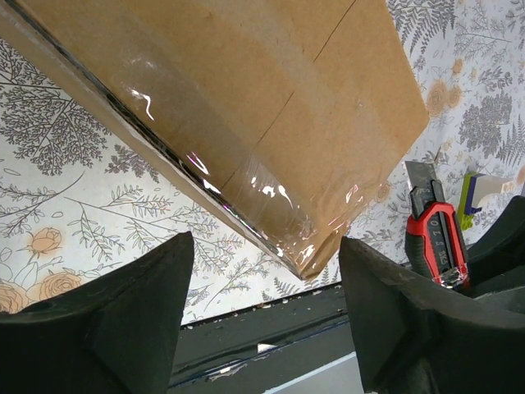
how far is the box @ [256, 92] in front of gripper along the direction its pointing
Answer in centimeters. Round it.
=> 3 centimeters
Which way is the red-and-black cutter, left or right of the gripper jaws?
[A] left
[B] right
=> [B] right
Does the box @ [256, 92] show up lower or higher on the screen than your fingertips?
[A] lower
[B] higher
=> [B] higher
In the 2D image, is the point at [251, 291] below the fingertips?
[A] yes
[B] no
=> [A] yes
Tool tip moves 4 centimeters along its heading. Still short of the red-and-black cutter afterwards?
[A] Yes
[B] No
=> [B] No
